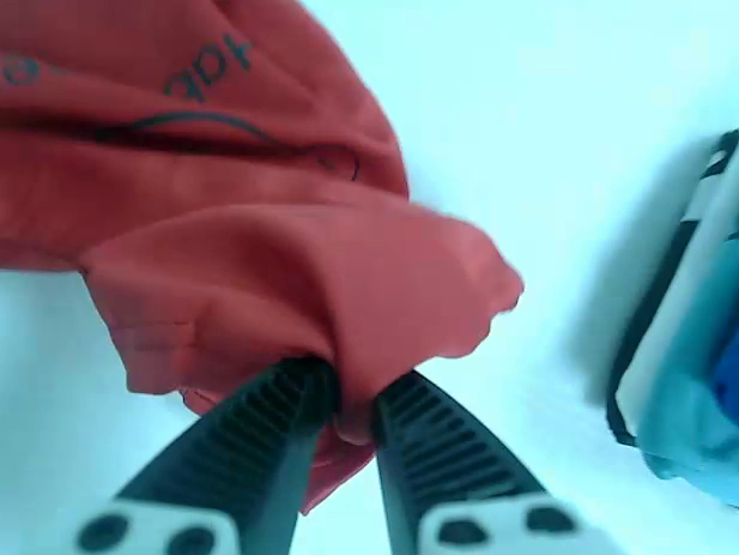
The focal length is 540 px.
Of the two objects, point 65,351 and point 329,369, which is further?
point 65,351

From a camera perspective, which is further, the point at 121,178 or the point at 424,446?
the point at 121,178

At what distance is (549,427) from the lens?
0.252 metres

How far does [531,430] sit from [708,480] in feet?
0.240

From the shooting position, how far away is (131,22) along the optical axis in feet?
0.664

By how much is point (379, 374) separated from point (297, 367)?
0.76 inches

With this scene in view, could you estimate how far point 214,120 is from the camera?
209mm

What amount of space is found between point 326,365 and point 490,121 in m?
0.159

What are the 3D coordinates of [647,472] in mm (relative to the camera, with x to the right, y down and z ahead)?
(132, 93, 256)

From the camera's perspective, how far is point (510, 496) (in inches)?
3.29

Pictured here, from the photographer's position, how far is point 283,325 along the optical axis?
0.445ft

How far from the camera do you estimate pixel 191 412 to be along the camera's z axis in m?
0.241

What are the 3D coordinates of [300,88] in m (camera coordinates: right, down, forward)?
(-0.027, -0.073, 0.211)

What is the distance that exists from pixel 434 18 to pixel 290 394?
19.0 centimetres

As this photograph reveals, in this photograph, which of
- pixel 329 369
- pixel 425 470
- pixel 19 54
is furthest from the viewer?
pixel 19 54

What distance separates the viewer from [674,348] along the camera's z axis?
213 millimetres

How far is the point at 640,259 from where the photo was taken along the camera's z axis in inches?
9.83

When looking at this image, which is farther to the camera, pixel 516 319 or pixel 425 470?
pixel 516 319

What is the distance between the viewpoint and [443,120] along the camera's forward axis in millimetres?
240

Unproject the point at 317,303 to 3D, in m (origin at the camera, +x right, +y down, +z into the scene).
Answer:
(-0.013, 0.006, 0.131)

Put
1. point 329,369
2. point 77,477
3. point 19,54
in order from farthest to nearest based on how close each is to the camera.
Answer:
point 77,477 > point 19,54 > point 329,369

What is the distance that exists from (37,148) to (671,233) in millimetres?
270

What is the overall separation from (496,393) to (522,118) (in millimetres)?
126
